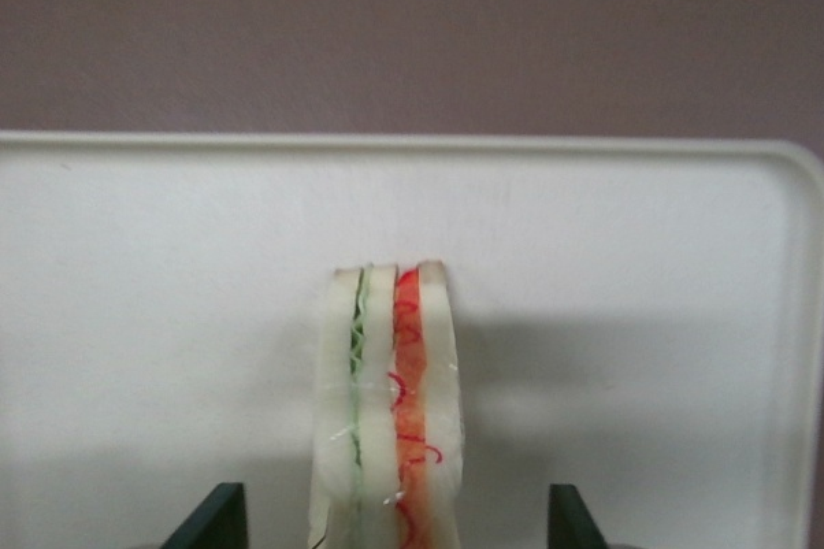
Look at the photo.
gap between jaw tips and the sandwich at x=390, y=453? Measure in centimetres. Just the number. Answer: 1.3
